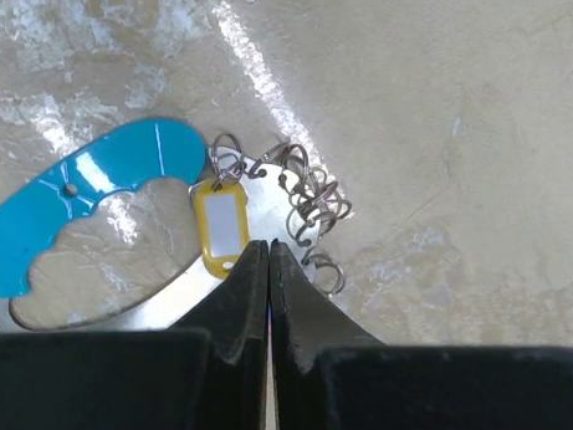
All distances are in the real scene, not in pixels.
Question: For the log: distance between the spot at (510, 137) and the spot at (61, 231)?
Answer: About 21.7 cm

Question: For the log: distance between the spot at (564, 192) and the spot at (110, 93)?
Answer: About 23.0 cm

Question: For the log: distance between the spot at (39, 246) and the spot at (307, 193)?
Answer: About 12.2 cm

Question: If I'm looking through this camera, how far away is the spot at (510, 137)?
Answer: About 24.2 cm

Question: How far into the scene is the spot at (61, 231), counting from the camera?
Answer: About 21.3 cm

